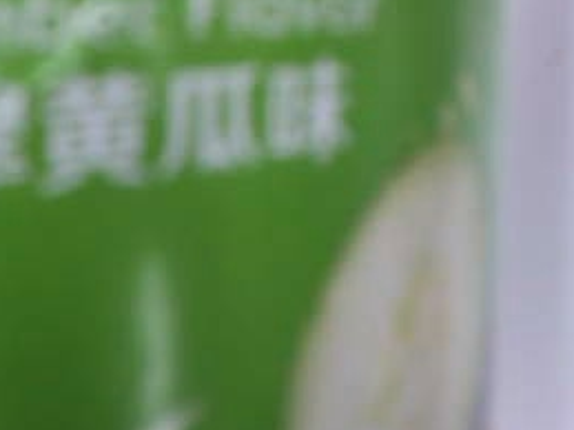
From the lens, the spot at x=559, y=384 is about 0.235 metres away.
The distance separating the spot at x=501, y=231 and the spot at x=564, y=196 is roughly 0.016 metres.
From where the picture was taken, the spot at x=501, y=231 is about 0.240 metres away.
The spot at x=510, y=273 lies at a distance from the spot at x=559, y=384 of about 0.027 metres.
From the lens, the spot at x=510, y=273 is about 0.239 metres away.
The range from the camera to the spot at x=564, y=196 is 0.236 metres.
